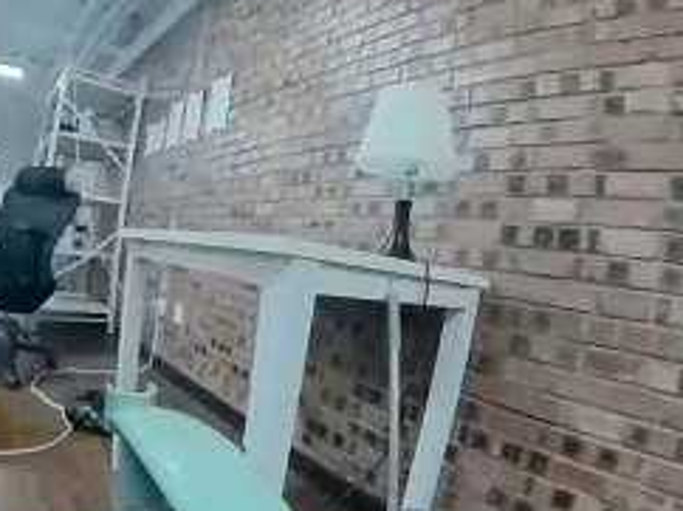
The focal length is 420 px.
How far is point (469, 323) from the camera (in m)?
0.92
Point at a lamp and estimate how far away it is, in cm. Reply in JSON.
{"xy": [407, 142], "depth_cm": 77.6}
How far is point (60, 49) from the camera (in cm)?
407.7
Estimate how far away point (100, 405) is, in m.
1.51
